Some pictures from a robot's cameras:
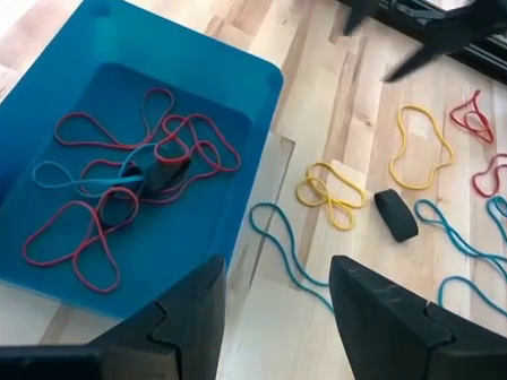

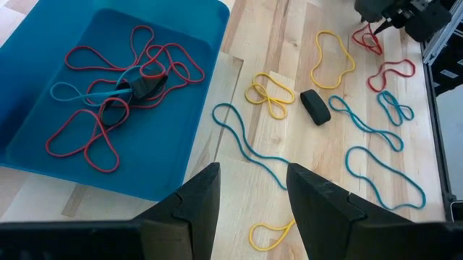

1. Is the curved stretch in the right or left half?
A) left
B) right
B
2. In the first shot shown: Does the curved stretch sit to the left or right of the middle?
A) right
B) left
A
